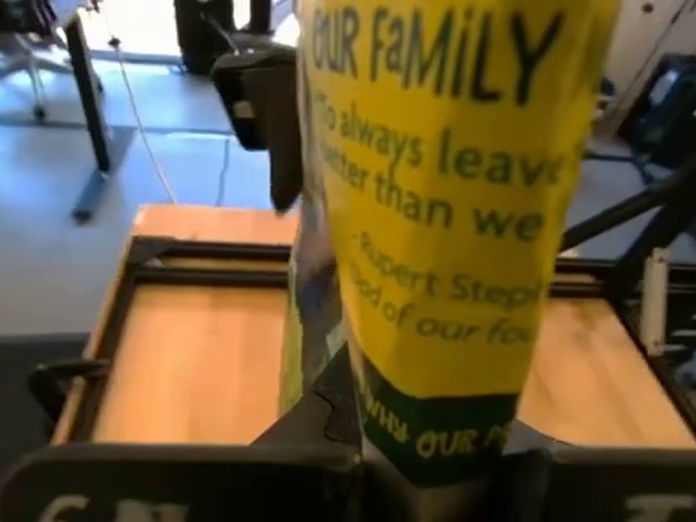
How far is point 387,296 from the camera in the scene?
0.058m

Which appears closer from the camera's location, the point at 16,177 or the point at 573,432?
the point at 573,432

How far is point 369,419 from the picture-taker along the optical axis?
2.49 inches

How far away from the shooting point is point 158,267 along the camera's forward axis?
644mm

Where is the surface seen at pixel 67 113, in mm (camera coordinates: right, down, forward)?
(-1508, -791, 2443)

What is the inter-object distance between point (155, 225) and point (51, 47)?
246.6 cm

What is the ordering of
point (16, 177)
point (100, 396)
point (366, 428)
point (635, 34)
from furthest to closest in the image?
point (635, 34) → point (16, 177) → point (100, 396) → point (366, 428)

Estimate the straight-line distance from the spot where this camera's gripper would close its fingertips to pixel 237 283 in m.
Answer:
0.569

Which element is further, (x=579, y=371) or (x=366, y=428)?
(x=579, y=371)

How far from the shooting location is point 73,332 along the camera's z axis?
1.512m

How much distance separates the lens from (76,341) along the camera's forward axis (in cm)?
144.8

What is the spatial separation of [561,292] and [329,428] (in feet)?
2.484

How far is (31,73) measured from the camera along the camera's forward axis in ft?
7.855

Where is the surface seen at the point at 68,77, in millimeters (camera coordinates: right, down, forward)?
(-1629, -1071, 2654)

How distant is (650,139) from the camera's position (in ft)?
9.463

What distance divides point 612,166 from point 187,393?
9.791 ft

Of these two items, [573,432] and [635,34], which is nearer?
[573,432]

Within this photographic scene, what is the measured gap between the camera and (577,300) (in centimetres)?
74.7

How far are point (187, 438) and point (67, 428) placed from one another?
0.395 ft

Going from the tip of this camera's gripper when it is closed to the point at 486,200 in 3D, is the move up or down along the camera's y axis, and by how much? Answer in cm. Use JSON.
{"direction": "up", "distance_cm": 2.6}

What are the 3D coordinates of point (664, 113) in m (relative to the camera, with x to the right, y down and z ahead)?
(1.851, -0.862, 2.812)

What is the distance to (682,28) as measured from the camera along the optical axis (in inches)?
114.27

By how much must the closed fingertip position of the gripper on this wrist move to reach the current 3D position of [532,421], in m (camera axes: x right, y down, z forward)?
(0.219, 0.175, 0.467)

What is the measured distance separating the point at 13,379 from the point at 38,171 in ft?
3.817

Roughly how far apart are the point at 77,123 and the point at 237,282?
2289mm

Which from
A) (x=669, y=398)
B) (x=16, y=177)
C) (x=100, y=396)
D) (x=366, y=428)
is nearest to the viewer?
(x=366, y=428)

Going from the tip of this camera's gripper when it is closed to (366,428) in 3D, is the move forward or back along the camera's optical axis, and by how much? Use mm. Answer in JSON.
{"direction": "back", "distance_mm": 47}
